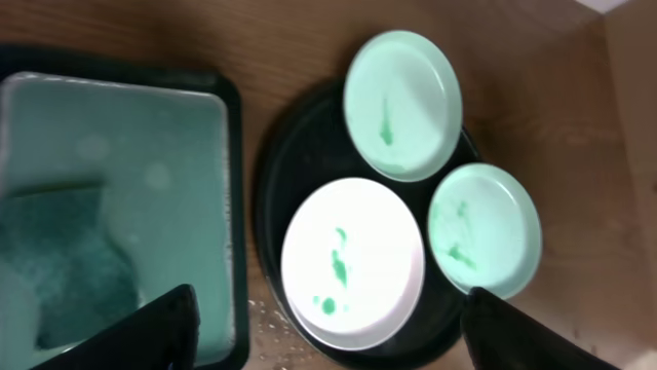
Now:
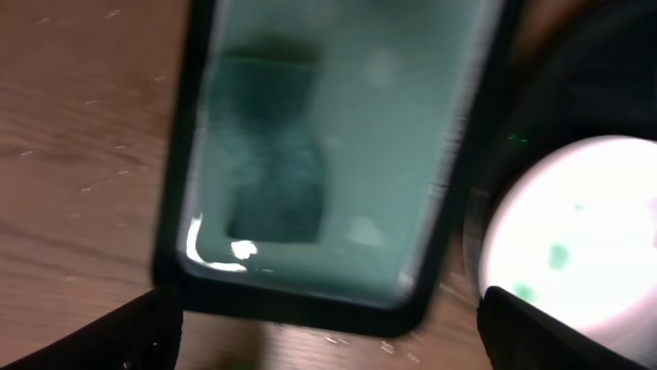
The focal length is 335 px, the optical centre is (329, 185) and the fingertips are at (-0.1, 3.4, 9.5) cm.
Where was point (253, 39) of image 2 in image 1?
[36, 179]
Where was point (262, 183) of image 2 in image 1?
[68, 289]
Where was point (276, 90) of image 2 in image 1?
[67, 212]
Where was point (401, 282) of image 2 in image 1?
[229, 332]
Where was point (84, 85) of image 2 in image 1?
out of view
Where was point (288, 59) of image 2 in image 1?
[74, 187]
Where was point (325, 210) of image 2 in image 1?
[137, 292]
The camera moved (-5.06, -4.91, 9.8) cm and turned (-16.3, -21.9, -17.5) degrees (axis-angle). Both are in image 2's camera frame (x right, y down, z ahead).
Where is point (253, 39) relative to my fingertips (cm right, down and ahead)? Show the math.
Same point in image 1: (36, 179)
Lens distortion: small, but the shift is too small to rely on once the turn is undone
Depth by eye ≈ 20.9 cm
Right of the camera = (x − centre x) × depth / focal length = (253 − 329) × 20.9 / 335 = -4.7 cm
Down from the camera = (y − centre y) × depth / focal length = (39 − 185) × 20.9 / 335 = -9.1 cm
Offset = (right, down, depth) − fingertips = (-4.7, -9.1, 20.9) − (-0.1, 3.4, 9.5) = (-4.6, -12.5, 11.4) cm
Between the fingers? no
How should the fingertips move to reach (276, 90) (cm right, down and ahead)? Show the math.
Same point in image 1: (67, 212)
Lens distortion: small, but the shift is too small to rely on once the turn is undone
Depth by eye ≈ 21.8 cm
Right of the camera = (x − centre x) × depth / focal length = (276 − 329) × 21.8 / 335 = -3.4 cm
Down from the camera = (y − centre y) × depth / focal length = (90 − 185) × 21.8 / 335 = -6.2 cm
Offset = (right, down, depth) − fingertips = (-3.4, -6.2, 21.8) − (-0.1, 3.4, 9.5) = (-3.3, -9.6, 12.3) cm
Between the fingers? no
